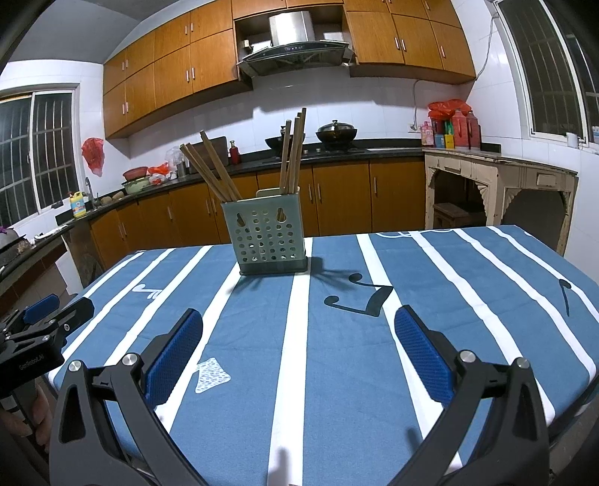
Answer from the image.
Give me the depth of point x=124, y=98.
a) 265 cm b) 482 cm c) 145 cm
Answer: c)
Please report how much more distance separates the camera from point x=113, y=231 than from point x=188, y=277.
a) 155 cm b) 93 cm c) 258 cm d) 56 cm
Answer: b)
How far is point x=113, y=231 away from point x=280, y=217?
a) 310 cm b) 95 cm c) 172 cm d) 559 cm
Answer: c)
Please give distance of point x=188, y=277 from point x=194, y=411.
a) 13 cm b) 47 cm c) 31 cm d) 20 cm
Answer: c)
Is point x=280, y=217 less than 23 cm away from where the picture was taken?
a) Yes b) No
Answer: b)
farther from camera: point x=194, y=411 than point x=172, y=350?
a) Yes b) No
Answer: a)
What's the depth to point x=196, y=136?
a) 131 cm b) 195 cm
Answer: b)
